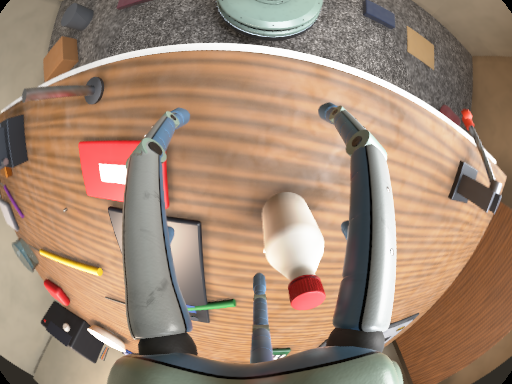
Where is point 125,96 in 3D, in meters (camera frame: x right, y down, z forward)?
(-0.181, -0.133, 0.194)

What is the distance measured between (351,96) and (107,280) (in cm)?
66.1

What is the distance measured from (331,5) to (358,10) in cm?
17.7

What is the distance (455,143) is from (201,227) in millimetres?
512

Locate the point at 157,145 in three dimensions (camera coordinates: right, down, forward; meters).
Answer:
(-0.042, -0.020, 0.071)

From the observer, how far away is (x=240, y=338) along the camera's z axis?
46.0 cm

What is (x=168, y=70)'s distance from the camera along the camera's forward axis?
18.5cm

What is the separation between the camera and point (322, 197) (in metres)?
0.26

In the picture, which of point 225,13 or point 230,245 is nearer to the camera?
point 230,245

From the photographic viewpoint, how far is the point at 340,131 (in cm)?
9.0

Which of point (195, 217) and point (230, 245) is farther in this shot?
point (230, 245)

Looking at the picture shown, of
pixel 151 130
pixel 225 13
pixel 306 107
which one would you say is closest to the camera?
pixel 151 130

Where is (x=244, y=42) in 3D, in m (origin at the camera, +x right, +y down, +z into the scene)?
(-0.057, -0.745, 0.731)

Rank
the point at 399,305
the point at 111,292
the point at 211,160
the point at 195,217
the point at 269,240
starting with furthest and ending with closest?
the point at 399,305, the point at 111,292, the point at 195,217, the point at 211,160, the point at 269,240

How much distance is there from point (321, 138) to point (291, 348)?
711 mm

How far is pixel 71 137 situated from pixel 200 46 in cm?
27.6

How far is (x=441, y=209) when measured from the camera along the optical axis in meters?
0.28

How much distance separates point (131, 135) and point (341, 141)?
0.951 ft

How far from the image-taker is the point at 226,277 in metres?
0.33

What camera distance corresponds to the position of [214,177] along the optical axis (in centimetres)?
24.6

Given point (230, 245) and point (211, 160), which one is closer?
point (211, 160)

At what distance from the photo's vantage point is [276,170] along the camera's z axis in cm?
24.3

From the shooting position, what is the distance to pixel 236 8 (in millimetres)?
462
